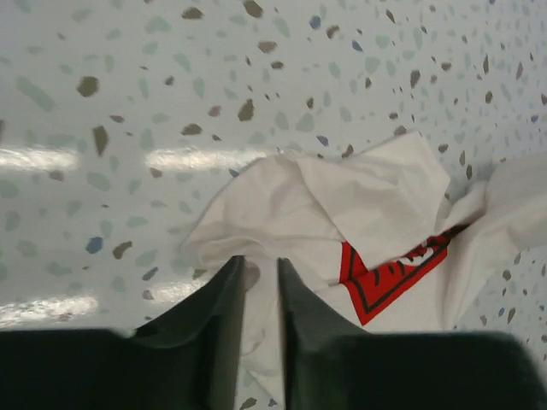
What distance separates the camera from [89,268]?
0.287 m

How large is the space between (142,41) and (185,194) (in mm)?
140

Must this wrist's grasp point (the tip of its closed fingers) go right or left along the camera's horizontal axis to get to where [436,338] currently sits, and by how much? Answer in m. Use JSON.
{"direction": "right", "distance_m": 0.024}

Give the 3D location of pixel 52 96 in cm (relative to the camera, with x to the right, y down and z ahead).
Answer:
(-18.5, -9.0, 26.9)

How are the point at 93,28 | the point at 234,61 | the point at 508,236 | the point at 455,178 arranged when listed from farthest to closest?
the point at 455,178 > the point at 508,236 > the point at 234,61 > the point at 93,28

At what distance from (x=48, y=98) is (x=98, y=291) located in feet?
0.547

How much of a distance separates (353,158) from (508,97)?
29.4 centimetres

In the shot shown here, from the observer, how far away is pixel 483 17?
458 mm

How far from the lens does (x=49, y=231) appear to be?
27.4 centimetres

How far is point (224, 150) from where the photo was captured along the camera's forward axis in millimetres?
327

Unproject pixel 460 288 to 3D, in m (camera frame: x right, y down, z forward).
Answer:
(0.217, 0.096, 0.395)

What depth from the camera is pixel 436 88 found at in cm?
43.1

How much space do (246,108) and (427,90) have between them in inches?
9.75

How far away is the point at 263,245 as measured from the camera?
1.090ft

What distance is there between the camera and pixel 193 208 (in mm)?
319

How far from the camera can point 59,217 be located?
0.904ft

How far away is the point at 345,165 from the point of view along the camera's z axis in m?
0.375

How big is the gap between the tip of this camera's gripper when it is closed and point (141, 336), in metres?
0.081

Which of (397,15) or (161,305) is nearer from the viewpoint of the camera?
(161,305)

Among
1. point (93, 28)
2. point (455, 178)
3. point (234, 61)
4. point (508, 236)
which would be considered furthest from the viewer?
point (455, 178)

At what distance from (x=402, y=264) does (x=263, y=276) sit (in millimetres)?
172

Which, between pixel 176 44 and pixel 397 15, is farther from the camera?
pixel 397 15

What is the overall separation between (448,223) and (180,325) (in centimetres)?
40.1

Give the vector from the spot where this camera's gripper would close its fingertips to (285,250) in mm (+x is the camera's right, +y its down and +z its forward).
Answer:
(15, 19, 191)

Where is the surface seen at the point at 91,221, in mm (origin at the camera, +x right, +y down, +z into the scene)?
(-161, 12, 285)

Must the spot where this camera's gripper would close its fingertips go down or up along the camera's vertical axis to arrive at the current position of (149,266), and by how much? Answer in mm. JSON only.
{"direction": "down", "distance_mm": 30}

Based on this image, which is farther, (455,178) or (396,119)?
(455,178)
